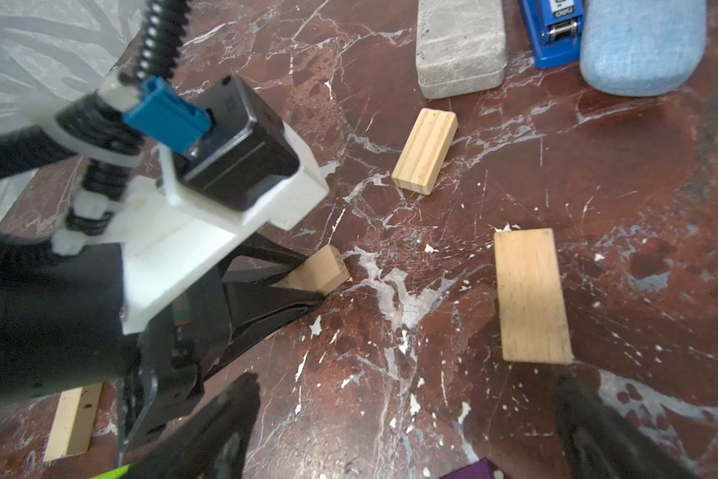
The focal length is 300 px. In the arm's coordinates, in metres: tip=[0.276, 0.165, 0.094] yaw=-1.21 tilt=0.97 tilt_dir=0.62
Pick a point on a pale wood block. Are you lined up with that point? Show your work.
Pale wood block: pixel (70, 432)
Spot straight below the gripper: (452, 380)
Gap right in the picture ≈ -0.300 m
Gap up in the picture ≈ -0.034 m
Picture right, in the arm's axes = (cos(yaw), sin(yaw)) = (cos(-1.21), sin(-1.21)) = (0.353, -0.936)
Picture up, in the arm's axes = (-sin(yaw), cos(yaw)) = (0.936, 0.353)
Move = gap right * picture right + gap up * picture up = -0.300 * (0.353, -0.936) + (-0.034) * (0.936, 0.353) = (-0.138, 0.269) m
Goal = tip + move = (0.276, 0.165) + (-0.138, 0.269) = (0.138, 0.434) m
Length of the move = sqrt((-0.138)^2 + 0.269^2) = 0.302 m
Lined up (within 0.02 m)? 0.302 >= 0.02, so no
